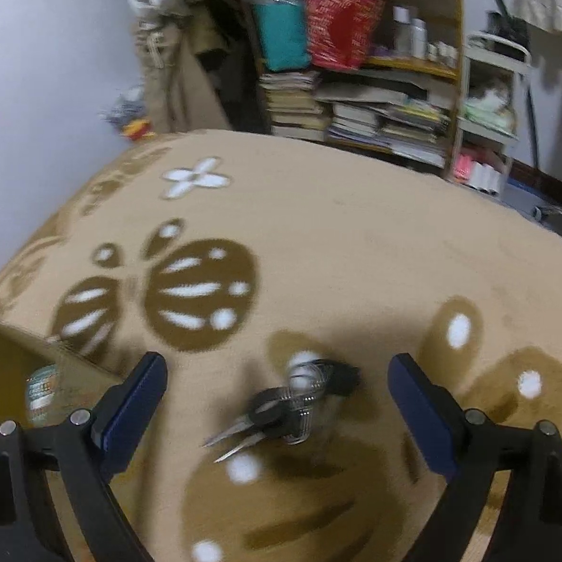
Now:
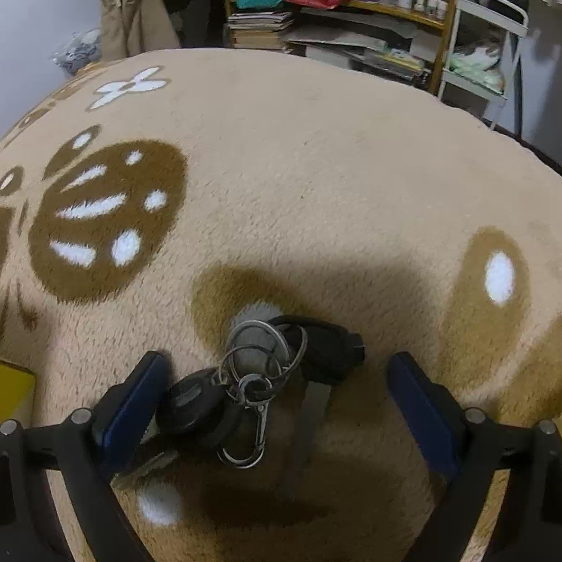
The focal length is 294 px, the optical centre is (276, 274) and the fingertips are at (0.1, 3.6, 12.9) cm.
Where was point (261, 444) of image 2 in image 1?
[305, 429]
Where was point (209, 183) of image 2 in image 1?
[274, 277]
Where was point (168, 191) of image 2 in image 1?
[247, 282]
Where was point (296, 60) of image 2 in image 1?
[326, 152]
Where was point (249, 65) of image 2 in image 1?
[291, 159]
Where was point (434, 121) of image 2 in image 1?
[433, 207]
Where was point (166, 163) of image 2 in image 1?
[243, 261]
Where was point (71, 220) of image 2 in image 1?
[177, 297]
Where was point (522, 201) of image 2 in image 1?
[492, 269]
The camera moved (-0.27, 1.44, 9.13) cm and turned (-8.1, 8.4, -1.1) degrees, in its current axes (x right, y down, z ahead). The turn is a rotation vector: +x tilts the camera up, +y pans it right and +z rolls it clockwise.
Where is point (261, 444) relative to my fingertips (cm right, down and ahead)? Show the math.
Match in image 1: (305, 429)
Lens distortion: too large to triangulate
Depth by eye: about 9.0 cm
Right of the camera: about -0.5 cm
Down from the camera: about 5.9 cm
From the fingertips = (right, down, depth) - fingertips = (-0.5, 5.9, 9.0) - (0.1, 3.6, 12.9) = (-0.6, 2.3, -3.9) cm
Is that point where the fingertips would close? maybe
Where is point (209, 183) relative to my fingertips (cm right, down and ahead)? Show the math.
Match in image 1: (274, 277)
Lens distortion: too large to triangulate
Depth by eye: about 14.3 cm
Right of the camera: about -3.4 cm
Down from the camera: about -4.7 cm
From the fingertips = (right, down, depth) - fingertips = (-3.4, -4.7, 14.3) - (0.1, 3.6, 12.9) = (-3.5, -8.3, 1.4) cm
Is that point where the fingertips would close? no
